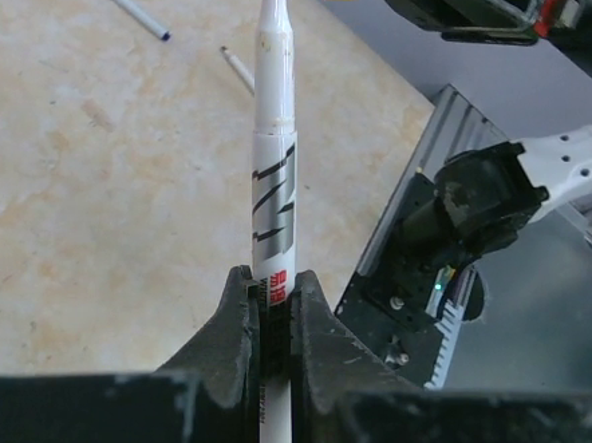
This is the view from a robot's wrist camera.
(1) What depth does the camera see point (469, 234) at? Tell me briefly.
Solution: The camera sees point (469, 234) at a depth of 47.0 cm.
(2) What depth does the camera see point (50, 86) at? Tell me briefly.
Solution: The camera sees point (50, 86) at a depth of 43.3 cm.
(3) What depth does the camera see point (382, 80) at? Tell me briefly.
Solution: The camera sees point (382, 80) at a depth of 69.3 cm.
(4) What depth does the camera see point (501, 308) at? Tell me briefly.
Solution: The camera sees point (501, 308) at a depth of 60.2 cm.
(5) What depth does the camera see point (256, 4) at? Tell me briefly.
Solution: The camera sees point (256, 4) at a depth of 62.9 cm.
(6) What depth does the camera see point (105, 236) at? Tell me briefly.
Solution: The camera sees point (105, 236) at a depth of 40.0 cm.
